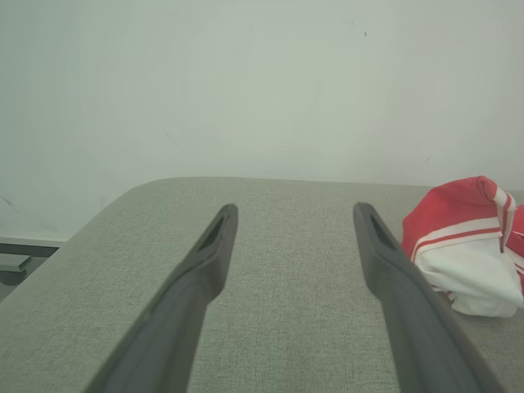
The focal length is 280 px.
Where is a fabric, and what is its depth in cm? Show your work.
Location: (458, 222)
Opposite edges: (455, 181), (465, 313)
Size in the image = sqrt((465 - 455)^2 + (313 - 181)^2) = 132 px
True size: about 11.4 cm
Depth = focal length * true size / size in the image = 280 * 11.4 / 132 = 24.2 cm
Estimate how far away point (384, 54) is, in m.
0.551
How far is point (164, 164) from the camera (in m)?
0.651
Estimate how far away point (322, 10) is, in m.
0.521
